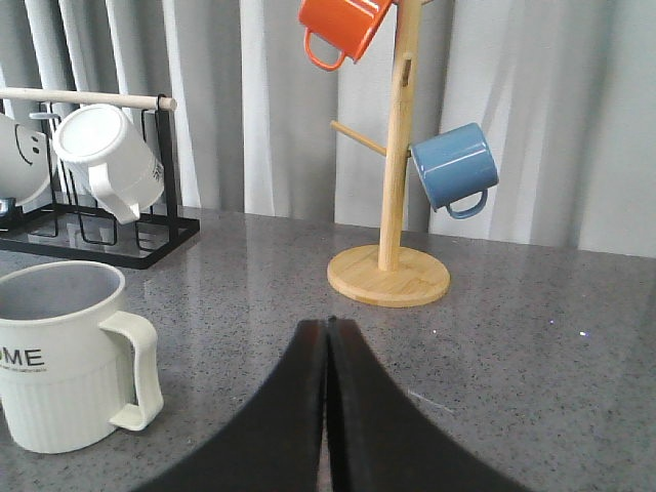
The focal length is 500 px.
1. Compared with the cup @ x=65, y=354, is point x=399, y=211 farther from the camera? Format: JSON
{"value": true}
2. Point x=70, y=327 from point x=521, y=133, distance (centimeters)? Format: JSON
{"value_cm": 53.3}
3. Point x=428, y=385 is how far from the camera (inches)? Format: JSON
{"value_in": 15.3}
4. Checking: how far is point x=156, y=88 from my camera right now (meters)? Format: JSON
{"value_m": 0.734}
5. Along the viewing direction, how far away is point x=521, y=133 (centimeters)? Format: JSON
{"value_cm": 61.6}
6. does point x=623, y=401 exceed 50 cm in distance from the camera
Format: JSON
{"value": false}
